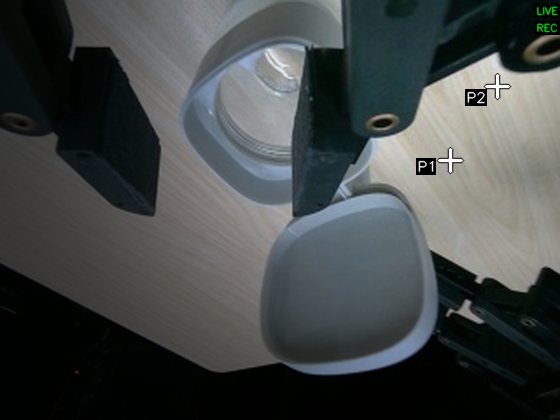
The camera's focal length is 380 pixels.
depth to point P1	1 foot
